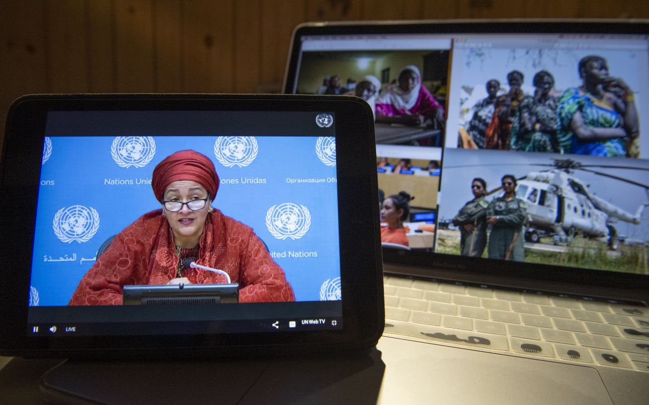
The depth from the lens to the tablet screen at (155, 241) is 0.23 m.
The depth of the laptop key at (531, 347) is 0.24 m.
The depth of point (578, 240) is 0.31 m.
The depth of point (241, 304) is 0.23 m.
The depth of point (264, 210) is 0.24 m.
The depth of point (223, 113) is 0.24 m.
